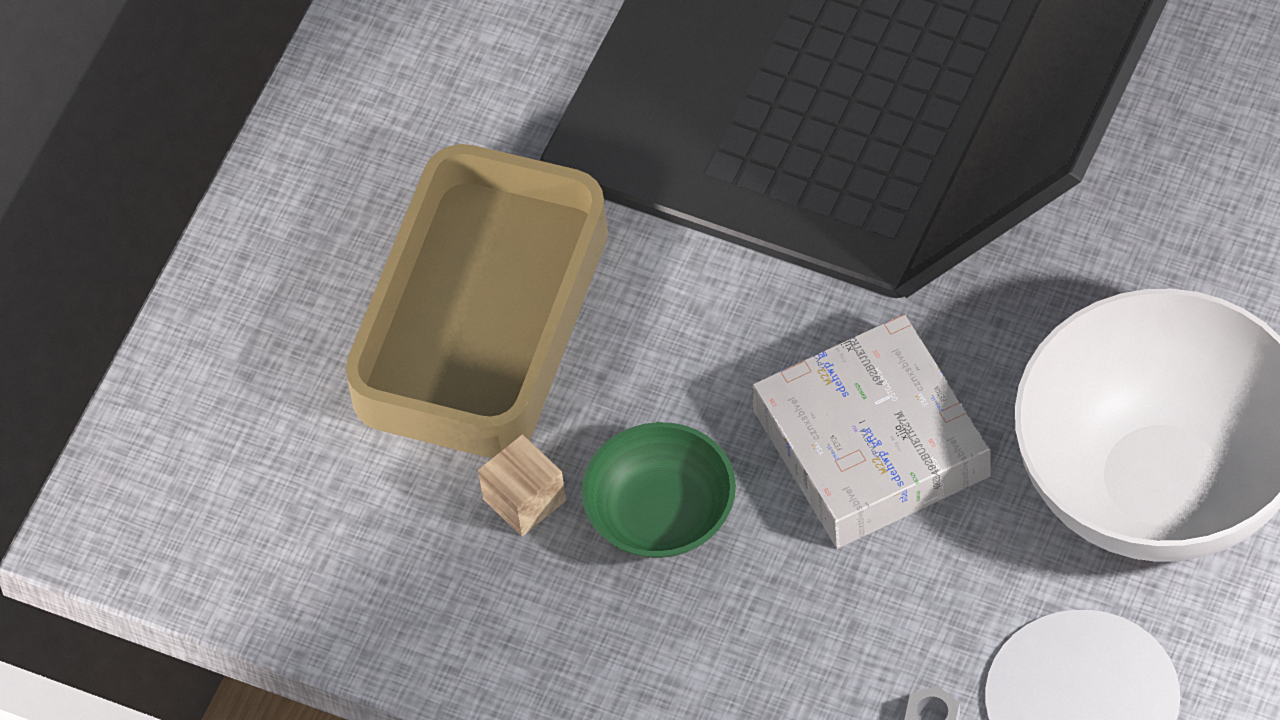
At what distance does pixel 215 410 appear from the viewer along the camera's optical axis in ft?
9.212

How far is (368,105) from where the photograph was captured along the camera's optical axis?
2.903 m

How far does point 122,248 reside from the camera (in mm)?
3138

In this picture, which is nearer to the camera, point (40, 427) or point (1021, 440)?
point (1021, 440)

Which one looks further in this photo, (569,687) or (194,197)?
(194,197)

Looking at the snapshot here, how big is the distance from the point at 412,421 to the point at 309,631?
126 millimetres

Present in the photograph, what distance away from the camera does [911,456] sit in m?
2.732

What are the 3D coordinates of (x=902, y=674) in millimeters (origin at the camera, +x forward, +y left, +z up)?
(2700, -134, -161)

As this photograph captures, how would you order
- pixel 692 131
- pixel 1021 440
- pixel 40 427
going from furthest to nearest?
pixel 40 427 > pixel 692 131 > pixel 1021 440

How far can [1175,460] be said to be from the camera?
2750 millimetres

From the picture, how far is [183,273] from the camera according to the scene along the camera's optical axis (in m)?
2.854

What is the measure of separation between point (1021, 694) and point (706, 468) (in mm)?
209

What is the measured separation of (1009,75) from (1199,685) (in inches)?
14.59

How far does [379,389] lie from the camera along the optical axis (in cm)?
280.4

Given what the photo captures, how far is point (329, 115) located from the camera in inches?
114.21

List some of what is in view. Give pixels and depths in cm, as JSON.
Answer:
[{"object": "box", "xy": [871, 430], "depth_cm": 274.1}, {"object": "block", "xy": [522, 485], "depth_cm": 273.6}]

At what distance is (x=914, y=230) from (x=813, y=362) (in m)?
0.108

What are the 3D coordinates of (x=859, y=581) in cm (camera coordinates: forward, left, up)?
(272.9, -11.4, -11.5)
